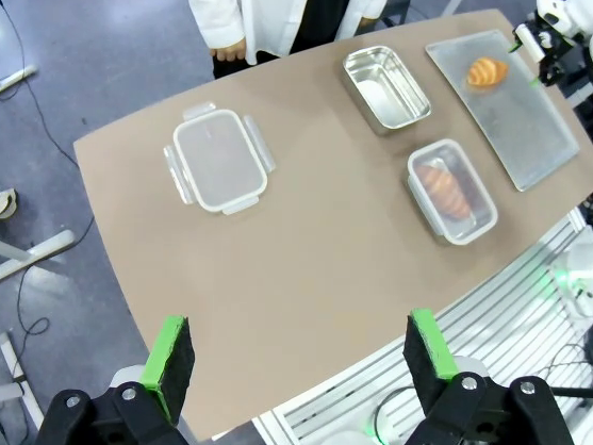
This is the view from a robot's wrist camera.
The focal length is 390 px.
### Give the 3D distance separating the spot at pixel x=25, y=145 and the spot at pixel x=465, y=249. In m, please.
1.871 metres

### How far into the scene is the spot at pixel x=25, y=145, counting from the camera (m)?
1.510 metres

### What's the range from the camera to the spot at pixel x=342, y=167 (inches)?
28.2 inches

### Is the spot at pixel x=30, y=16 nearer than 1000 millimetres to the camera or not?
no

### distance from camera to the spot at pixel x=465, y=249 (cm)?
71.1 centimetres

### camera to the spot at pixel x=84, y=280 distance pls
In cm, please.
141.4 centimetres

